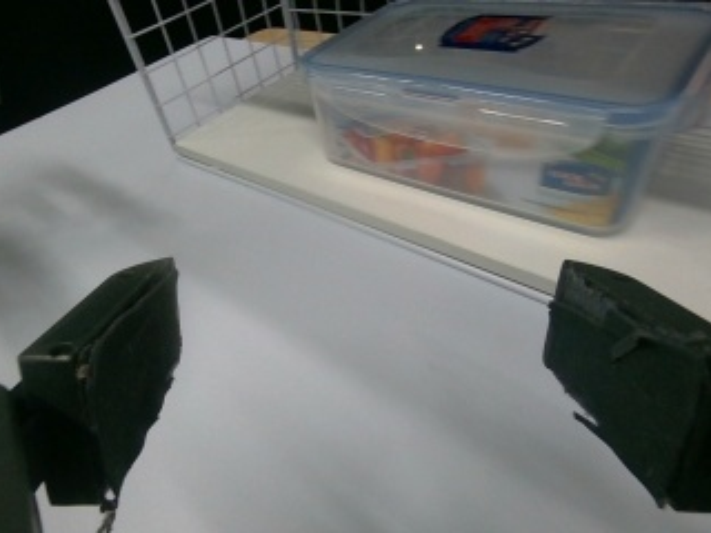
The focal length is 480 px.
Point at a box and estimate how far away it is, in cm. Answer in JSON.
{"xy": [509, 105], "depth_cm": 20.8}
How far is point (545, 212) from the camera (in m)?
0.237
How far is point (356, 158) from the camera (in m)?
0.302
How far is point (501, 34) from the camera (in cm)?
25.2
